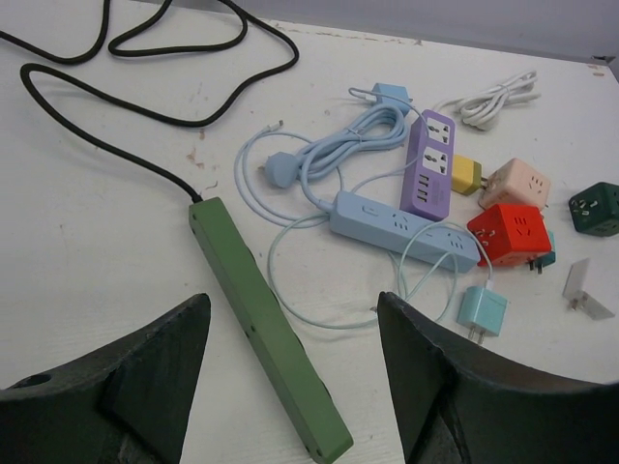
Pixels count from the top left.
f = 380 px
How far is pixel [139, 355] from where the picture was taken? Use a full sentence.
The estimated depth of pixel [139, 355] from the camera is 8.7 centimeters.
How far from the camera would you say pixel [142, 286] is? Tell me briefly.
The distance from the camera to pixel [142, 286] is 34.1 centimeters.
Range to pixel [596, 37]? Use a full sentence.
The distance between the camera and pixel [596, 37] comes out to 70.9 centimeters.
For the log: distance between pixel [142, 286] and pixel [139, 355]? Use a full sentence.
The actual distance between pixel [142, 286] and pixel [139, 355] is close to 28.0 centimeters.
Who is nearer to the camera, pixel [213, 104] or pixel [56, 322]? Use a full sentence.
Comparing how far pixel [213, 104] and pixel [56, 322] are from the camera, the nearer is pixel [56, 322].
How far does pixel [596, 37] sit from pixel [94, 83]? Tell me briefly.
Straight-line distance, pixel [94, 83] to pixel [596, 37]: 85.8 centimeters.
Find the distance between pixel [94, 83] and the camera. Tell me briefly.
Pixel [94, 83] has a depth from the camera of 40.7 centimeters.
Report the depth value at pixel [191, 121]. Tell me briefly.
Along the camera's viewing axis, pixel [191, 121] is 42.3 centimeters out.
